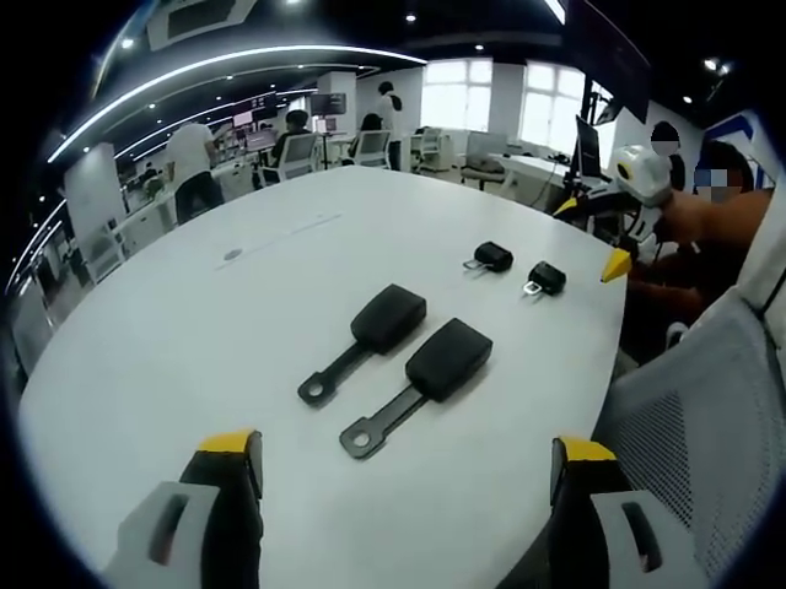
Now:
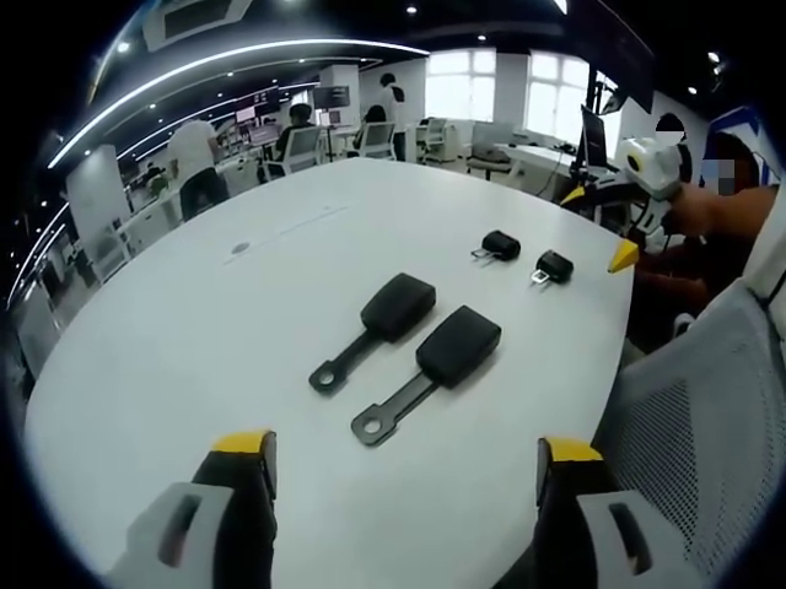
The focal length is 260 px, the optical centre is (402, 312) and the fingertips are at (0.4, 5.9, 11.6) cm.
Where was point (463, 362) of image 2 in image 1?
[453, 376]
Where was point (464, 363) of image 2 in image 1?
[455, 377]
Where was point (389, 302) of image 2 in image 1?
[380, 314]
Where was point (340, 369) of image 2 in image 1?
[329, 381]
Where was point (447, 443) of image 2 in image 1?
[437, 457]
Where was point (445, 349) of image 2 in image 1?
[435, 362]
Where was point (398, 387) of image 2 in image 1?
[387, 400]
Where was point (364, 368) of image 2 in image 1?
[353, 380]
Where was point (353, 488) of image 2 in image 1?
[341, 500]
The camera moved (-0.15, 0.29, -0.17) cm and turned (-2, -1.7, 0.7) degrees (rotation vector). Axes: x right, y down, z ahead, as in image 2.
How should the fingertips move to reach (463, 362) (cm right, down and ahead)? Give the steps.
In image 1: (453, 376)
Lens distortion: small
With the camera's turn undone = (453, 376) rotated by (2, 1.7, -0.7) degrees = (461, 366)
Disparity in y = 366 - 362 = 4 px, too small to triangulate
Depth ≈ 20.8 cm
Right of the camera ≈ 5.1 cm
Down from the camera ≈ 4.1 cm
Offset = (right, down, depth) - fingertips = (5.1, 4.1, 20.8) - (0.4, 5.9, 11.6) = (4.7, -1.8, 9.2) cm
Between the fingers? no
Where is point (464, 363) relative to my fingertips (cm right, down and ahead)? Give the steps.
In image 1: (455, 377)
Lens distortion: small
With the camera's turn undone = (455, 377) rotated by (2, 1.7, -0.7) degrees = (463, 367)
Disparity in y = 367 - 363 = 4 px, too small to triangulate
Depth ≈ 20.8 cm
Right of the camera ≈ 5.2 cm
Down from the camera ≈ 4.2 cm
Offset = (right, down, depth) - fingertips = (5.2, 4.2, 20.8) - (0.4, 5.9, 11.6) = (4.8, -1.7, 9.2) cm
Between the fingers? no
